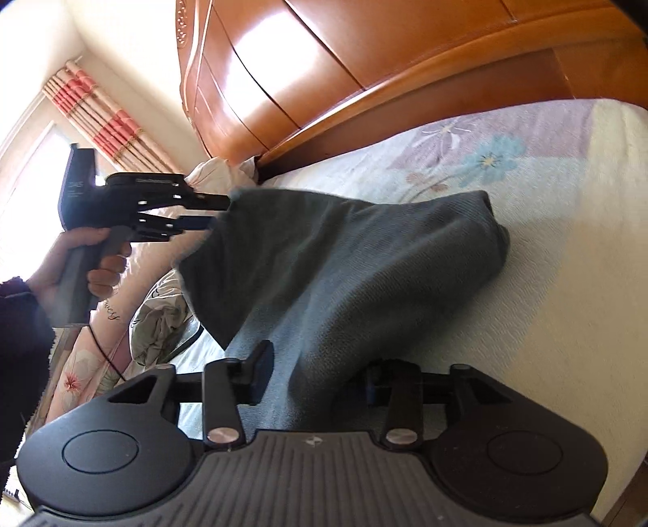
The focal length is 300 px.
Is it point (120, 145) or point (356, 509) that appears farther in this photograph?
point (120, 145)

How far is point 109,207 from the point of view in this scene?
8.91 inches

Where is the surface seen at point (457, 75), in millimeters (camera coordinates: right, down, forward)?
(143, -202, 226)

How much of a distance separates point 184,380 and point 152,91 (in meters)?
2.67

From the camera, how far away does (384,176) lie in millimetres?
301

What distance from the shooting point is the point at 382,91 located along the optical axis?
1.036 feet

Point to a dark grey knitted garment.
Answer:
(365, 251)

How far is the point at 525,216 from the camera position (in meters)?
0.13

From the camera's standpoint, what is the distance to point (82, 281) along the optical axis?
8.62 inches

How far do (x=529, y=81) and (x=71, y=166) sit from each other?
42.8 cm

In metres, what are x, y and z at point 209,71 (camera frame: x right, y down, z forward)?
(-0.312, -0.618, 0.711)

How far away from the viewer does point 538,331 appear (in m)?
0.10

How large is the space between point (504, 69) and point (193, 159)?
248.5 centimetres

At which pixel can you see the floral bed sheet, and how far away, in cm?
[547,284], 10.5 cm

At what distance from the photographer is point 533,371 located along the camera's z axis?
0.294ft

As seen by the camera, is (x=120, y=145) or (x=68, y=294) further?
(x=120, y=145)

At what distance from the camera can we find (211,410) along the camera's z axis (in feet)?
0.22

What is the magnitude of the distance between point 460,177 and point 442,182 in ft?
0.05

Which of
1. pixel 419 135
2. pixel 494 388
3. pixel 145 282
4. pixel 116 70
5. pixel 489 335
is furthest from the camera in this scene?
pixel 116 70
